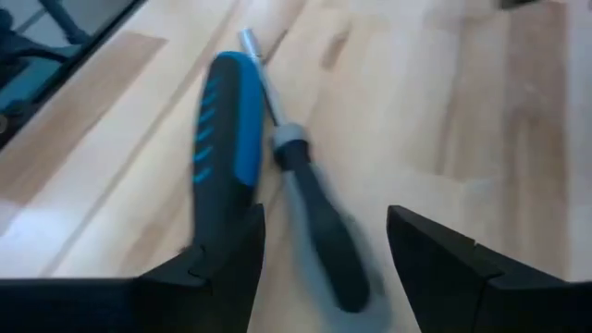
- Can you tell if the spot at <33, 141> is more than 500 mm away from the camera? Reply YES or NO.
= NO
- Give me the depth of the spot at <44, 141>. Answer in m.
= 0.192
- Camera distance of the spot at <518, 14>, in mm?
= 202
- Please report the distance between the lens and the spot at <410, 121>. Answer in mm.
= 170
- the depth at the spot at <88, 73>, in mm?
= 220
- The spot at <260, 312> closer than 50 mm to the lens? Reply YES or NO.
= NO
